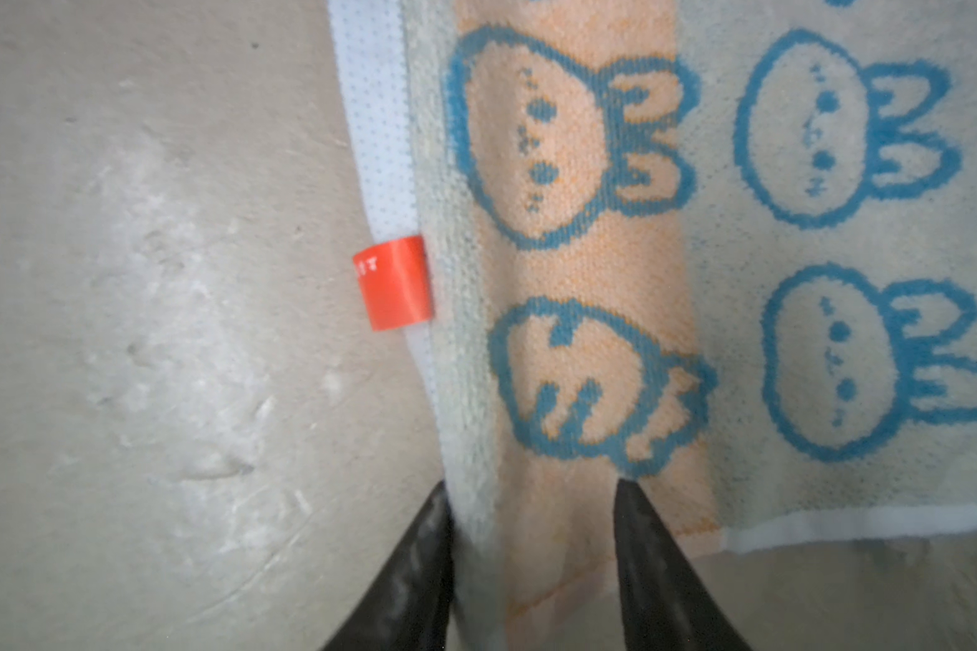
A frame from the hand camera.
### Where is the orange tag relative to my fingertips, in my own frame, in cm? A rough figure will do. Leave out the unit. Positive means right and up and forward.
(-3, 5, 2)

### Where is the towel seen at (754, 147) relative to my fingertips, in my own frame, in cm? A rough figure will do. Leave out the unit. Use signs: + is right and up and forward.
(6, 6, 6)

